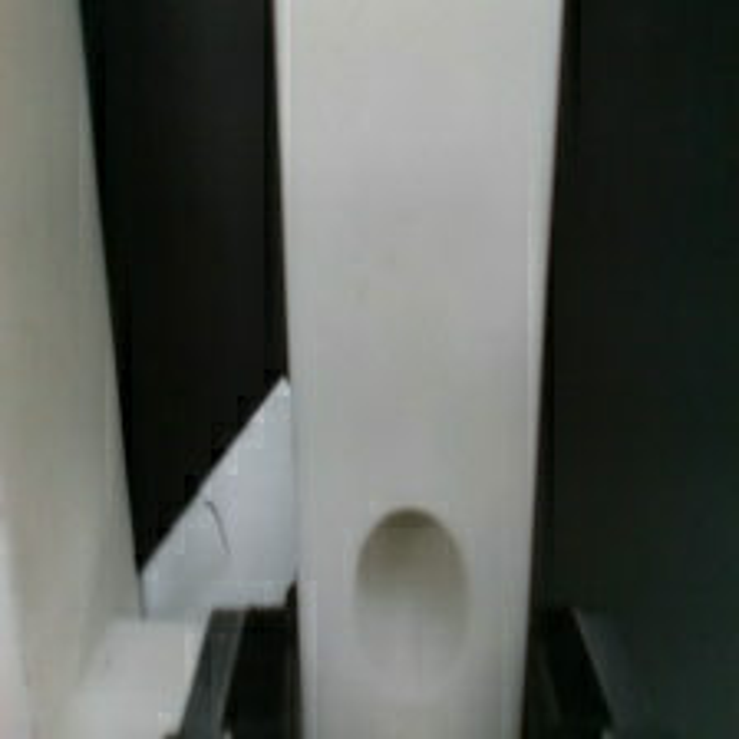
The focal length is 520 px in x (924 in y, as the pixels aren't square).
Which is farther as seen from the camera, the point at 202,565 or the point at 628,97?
the point at 202,565

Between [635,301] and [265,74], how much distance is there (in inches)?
2.85

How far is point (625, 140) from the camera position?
0.307ft

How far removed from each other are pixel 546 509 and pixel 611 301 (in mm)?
27

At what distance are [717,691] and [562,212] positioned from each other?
0.073 m

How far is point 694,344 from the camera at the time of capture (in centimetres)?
10.0

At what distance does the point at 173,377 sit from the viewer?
4.15 inches

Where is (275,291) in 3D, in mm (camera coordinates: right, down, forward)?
(-19, -8, 101)

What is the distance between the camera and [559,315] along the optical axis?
10.0cm

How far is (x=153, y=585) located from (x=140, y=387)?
26 mm

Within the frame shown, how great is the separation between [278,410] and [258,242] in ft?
0.064

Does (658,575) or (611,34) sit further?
(658,575)

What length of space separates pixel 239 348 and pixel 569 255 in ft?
0.212

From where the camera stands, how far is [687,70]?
9.1 cm

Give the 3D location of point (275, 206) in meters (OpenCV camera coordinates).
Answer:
(-0.019, -0.017, 0.098)

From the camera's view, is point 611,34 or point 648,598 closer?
point 611,34

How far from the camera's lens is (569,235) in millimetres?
97

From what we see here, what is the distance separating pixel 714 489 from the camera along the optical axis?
0.106 m

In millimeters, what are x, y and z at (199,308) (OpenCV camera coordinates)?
(-35, -6, 103)

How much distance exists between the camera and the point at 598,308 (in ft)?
0.326

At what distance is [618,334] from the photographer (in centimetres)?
10.0
